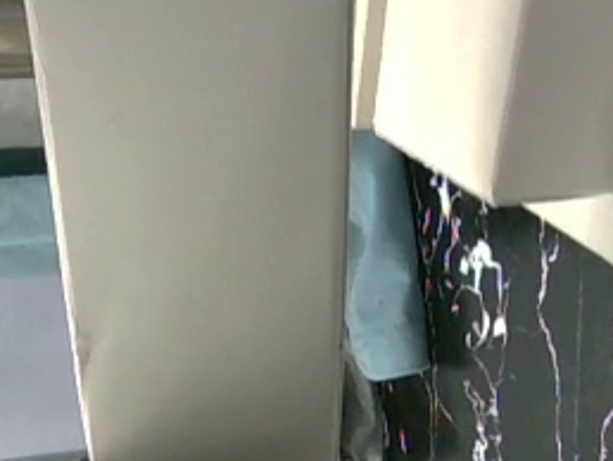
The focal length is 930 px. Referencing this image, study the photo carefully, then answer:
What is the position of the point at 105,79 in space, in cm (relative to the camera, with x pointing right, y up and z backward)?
(-2.1, 1.5, -9.7)

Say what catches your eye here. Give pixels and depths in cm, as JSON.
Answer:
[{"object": "held box", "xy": [200, 205], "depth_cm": 10.3}]

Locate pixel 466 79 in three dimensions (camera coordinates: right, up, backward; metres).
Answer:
(0.033, 0.031, -0.204)

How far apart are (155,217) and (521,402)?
284 millimetres

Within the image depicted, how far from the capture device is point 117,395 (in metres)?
0.11

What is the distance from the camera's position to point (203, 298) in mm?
107

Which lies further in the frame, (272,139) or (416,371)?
(416,371)

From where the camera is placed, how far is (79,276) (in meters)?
0.11

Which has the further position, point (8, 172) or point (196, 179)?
point (8, 172)

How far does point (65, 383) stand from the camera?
89.9 centimetres

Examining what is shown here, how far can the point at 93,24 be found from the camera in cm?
9.5

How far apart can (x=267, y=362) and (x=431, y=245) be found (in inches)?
12.35

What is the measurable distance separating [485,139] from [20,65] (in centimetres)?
15.6

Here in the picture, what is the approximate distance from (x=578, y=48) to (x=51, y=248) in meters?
0.26

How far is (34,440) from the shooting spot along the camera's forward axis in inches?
35.08

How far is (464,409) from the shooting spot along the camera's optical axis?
39.8cm

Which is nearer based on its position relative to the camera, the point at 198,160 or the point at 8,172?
the point at 198,160

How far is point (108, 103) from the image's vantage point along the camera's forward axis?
3.86 inches
